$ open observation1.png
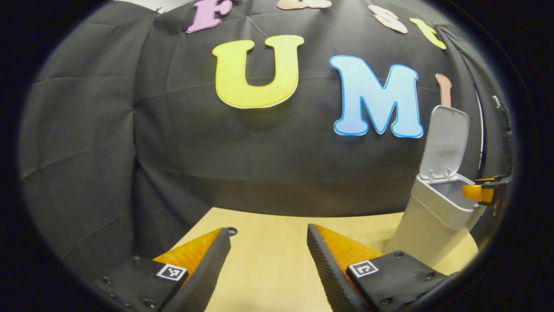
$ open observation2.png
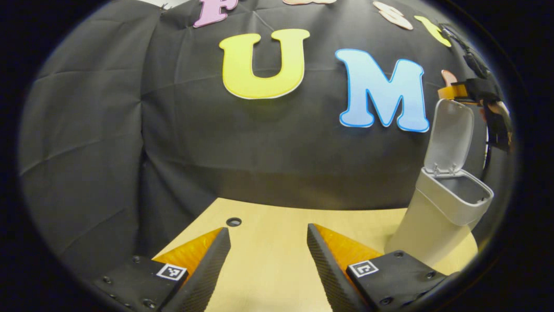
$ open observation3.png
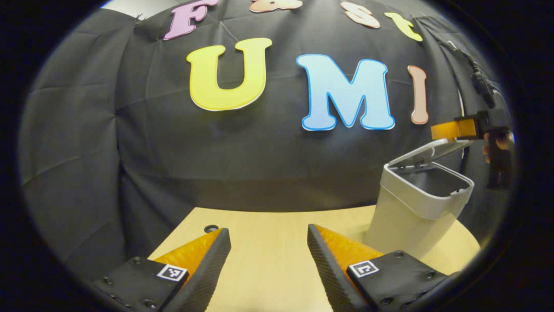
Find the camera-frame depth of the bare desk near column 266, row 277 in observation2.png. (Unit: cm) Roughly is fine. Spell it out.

thirty-three centimetres

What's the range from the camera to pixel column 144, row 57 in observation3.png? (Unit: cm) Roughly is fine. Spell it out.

fifty-one centimetres

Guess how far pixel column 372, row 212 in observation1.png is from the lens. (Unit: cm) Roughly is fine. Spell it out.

fifty-nine centimetres

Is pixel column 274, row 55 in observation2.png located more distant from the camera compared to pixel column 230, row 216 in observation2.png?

no

